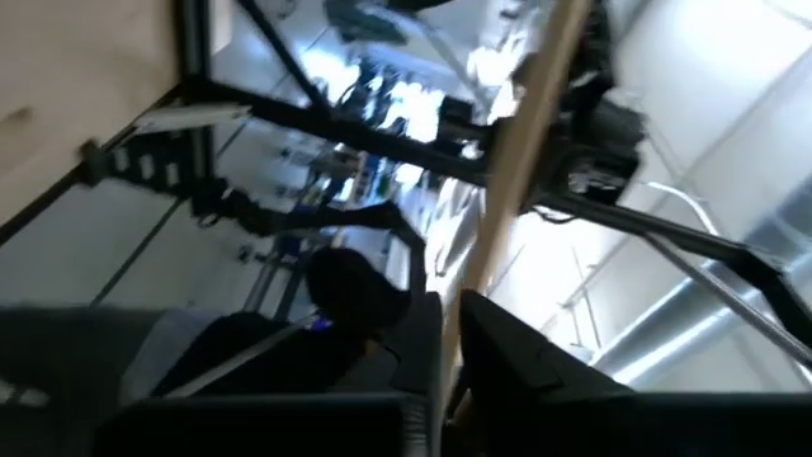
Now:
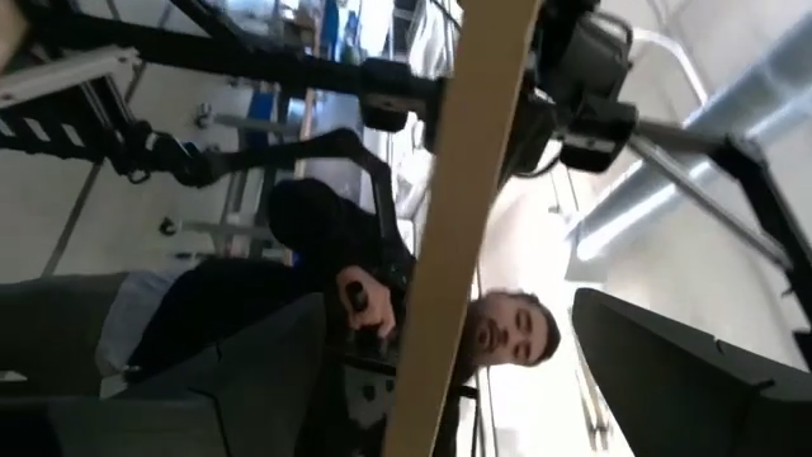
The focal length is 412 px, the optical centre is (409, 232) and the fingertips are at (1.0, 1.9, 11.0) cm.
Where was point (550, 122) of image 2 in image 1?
[573, 154]
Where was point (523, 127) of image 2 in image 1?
[551, 154]
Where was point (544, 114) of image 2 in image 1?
[568, 148]
